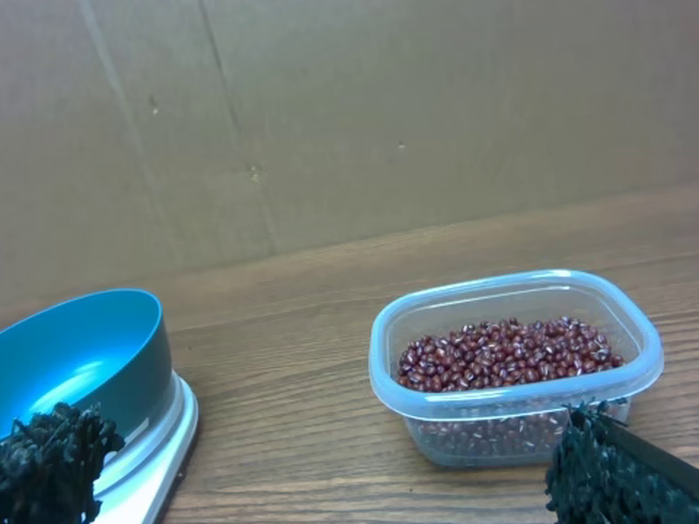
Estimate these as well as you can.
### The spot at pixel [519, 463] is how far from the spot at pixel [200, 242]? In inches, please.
19.8

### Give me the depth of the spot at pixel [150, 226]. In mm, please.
642

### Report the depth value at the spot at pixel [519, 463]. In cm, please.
27.7

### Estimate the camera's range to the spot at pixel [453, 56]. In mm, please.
530

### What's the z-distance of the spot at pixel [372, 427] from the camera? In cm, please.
33.5

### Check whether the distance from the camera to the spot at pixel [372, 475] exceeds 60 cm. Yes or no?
no

